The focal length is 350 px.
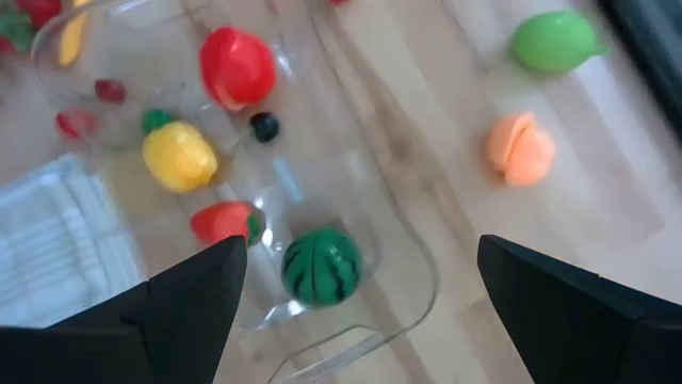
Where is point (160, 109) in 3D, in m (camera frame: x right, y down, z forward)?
(-0.158, -0.072, 0.305)

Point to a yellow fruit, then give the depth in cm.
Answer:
(179,155), 26.2 cm

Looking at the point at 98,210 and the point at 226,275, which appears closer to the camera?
the point at 226,275

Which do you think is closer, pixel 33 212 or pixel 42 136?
pixel 33 212

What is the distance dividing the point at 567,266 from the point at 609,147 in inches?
12.65

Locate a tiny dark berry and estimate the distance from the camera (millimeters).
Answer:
[264, 127], 285 millimeters

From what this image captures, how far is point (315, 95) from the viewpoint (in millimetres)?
315

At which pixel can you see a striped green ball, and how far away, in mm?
(323, 266), 246 mm

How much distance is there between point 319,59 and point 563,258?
0.290 meters

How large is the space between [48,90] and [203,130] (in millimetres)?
139

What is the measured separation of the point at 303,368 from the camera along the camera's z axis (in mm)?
298

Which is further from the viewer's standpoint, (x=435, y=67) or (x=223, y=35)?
(x=435, y=67)

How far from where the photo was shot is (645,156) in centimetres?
32.7

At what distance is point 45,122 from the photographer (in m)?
0.299

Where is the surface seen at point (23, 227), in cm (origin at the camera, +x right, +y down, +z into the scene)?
(-24.9, 2.9, 27.2)

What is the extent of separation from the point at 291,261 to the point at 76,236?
0.172 metres

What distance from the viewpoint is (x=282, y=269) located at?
0.264 metres

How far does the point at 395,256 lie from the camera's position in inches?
12.18

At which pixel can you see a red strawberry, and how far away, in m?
[223,222], 0.260 m

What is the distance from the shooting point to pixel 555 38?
0.942 ft

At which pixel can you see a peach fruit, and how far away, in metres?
(521, 148), 0.282 metres

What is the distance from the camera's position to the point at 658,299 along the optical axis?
0.218 ft
